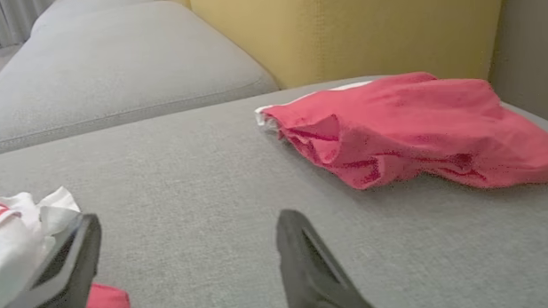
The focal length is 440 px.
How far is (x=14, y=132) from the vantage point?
1.988 ft

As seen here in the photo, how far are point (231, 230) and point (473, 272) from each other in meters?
0.14

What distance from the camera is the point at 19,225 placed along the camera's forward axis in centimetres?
19.2

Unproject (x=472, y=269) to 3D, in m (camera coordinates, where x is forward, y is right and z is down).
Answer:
(0.257, 0.105, 0.063)

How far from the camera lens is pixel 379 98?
1.173ft

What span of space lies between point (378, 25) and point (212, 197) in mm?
455

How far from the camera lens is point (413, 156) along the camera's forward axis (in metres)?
0.30

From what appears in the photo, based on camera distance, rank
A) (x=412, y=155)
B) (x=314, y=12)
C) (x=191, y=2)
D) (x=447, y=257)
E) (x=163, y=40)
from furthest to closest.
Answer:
(x=191, y=2)
(x=163, y=40)
(x=314, y=12)
(x=412, y=155)
(x=447, y=257)

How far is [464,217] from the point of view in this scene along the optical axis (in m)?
0.29

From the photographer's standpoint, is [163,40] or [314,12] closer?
[314,12]

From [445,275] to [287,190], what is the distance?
0.12 meters

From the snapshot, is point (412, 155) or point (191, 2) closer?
point (412, 155)

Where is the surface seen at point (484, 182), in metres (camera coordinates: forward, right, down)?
(0.306, 0.130, 0.019)

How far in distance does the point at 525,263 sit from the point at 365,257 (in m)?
0.08

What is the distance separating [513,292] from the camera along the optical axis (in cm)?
24.4

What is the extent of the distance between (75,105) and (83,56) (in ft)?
0.74

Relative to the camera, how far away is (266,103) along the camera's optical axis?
511 millimetres

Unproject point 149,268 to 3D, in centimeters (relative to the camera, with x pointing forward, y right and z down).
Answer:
(25.3, -7.4, 6.9)

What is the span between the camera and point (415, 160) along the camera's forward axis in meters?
0.30

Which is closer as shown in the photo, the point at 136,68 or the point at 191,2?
the point at 136,68

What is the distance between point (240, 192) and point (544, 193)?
0.20 metres

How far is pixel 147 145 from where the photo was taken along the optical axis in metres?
0.41

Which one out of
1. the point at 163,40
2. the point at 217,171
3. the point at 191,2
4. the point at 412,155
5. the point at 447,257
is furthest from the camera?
the point at 191,2
